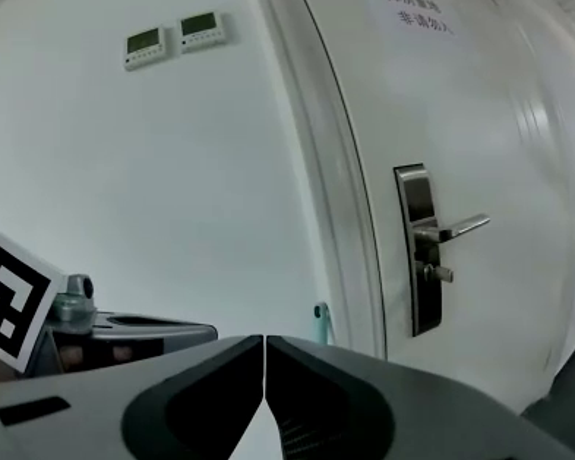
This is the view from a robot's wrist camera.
[request] What is the distance between the camera and the metal handle? Write "absent" for anything that's not in the picture.
[reply] 35.2 cm
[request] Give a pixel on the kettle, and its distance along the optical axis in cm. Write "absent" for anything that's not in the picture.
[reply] absent
